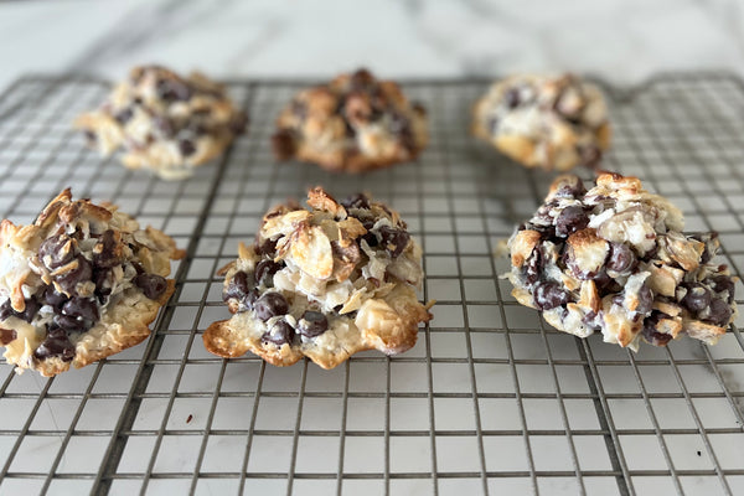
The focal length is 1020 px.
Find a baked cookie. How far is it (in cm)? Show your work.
Location: (620, 265)
Opposite edges: (516, 231), (734, 308)
Apparent span = √((734 - 516)² + (308 - 231)²) = 231 px
True span ≈ 6.0 cm
Distance from the camera = focal length × true span / apparent span = 1020 × 6.0 / 231 = 26.5 cm
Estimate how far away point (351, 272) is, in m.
0.268
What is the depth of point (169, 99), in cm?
34.7
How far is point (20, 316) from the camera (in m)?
0.263
